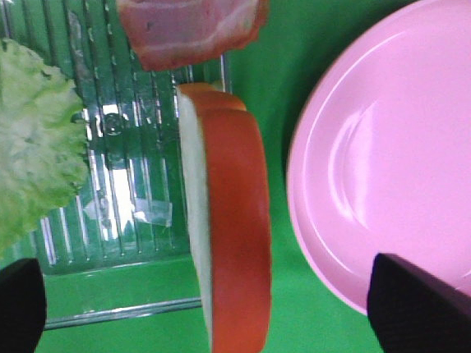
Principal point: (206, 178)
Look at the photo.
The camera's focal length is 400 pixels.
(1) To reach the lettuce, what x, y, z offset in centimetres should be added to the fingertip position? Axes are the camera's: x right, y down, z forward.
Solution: (-10.8, -4.9, 11.0)
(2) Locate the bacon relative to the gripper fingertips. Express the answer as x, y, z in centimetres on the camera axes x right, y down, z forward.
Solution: (-1.9, -11.3, 10.9)
